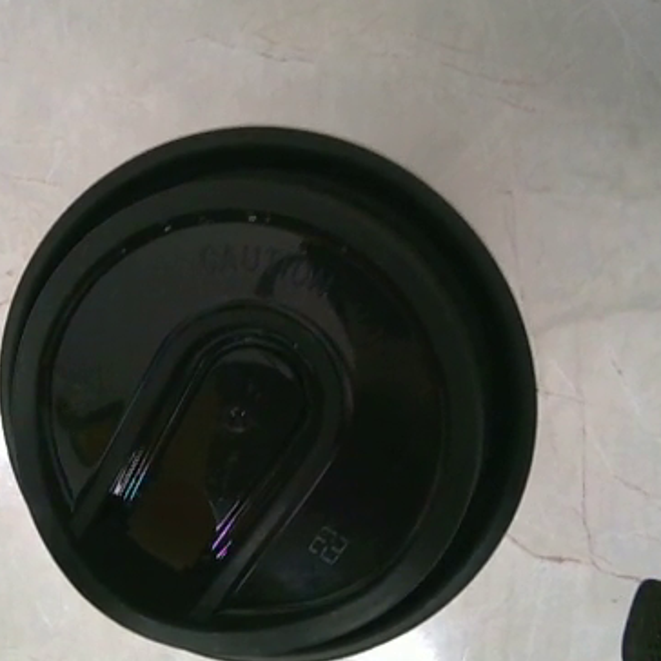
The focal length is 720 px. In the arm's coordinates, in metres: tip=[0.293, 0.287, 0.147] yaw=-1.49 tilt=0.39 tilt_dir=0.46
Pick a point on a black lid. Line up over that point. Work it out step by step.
Black lid: pixel (267, 402)
Spot straight below the gripper: (287, 581)
Gap right in the picture ≈ -0.003 m
Gap up in the picture ≈ 0.027 m
Picture right, in the arm's axes = (cos(yaw), sin(yaw)) = (cos(-1.49), sin(-1.49)) = (0.081, -0.997)
Picture up, in the arm's axes = (-sin(yaw), cos(yaw)) = (0.997, 0.081)
Move = gap right × picture right + gap up × picture up = -0.003 × (0.081, -0.997) + 0.027 × (0.997, 0.081) = (0.027, 0.005) m
New position = tip + move = (0.293, 0.287) + (0.027, 0.005) = (0.320, 0.292) m
Distance to move = √(0.027² + 0.005²) = 0.027 m
Lined up before the move (within 0.02 m)? 0.027 ≥ 0.02, so no
